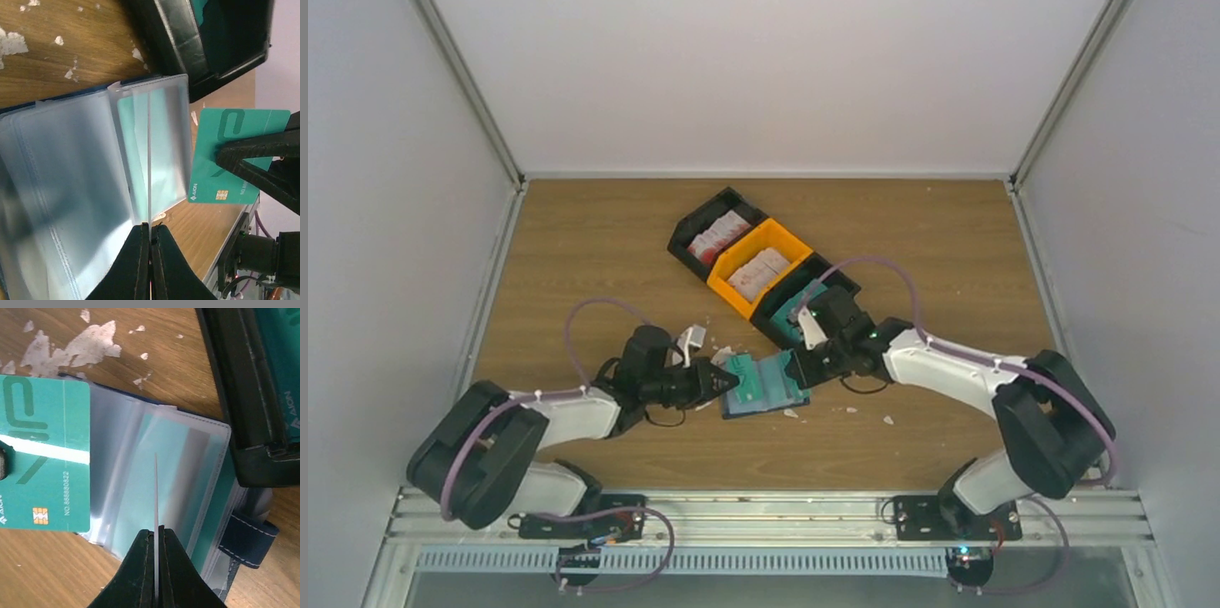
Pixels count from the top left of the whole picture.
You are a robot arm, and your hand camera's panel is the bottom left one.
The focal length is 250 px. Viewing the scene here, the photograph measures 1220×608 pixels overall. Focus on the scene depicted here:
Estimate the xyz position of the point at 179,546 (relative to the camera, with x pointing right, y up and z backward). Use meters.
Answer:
(0.009, -0.028, -0.076)

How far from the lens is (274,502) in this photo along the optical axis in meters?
0.12

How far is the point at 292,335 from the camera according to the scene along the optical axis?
0.11m

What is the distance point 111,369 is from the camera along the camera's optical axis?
164mm

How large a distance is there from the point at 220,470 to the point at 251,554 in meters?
0.04

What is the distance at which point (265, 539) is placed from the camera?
0.364 feet

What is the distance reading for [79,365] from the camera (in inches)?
6.91

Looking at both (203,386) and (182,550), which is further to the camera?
(203,386)

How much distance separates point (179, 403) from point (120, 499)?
0.07m

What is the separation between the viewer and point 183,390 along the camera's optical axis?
143 millimetres

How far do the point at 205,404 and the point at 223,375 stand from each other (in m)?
0.04

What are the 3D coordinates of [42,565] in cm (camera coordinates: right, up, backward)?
(-8.6, -8.6, -19.5)

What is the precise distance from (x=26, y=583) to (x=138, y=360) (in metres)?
0.20

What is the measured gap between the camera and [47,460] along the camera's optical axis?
0.423 ft

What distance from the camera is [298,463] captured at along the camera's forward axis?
2.75 inches

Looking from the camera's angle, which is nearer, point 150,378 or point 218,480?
point 218,480
